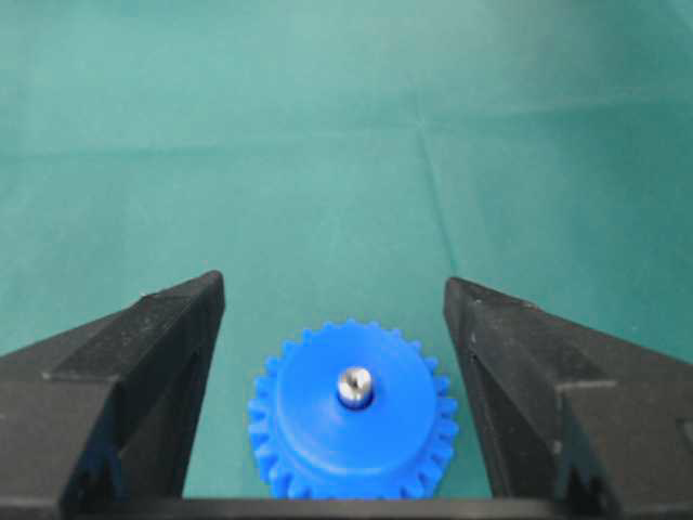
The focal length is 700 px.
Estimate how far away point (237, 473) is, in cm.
28.0
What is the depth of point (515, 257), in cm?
34.3
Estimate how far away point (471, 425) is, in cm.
29.5
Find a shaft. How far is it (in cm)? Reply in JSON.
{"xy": [356, 381], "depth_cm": 25.1}
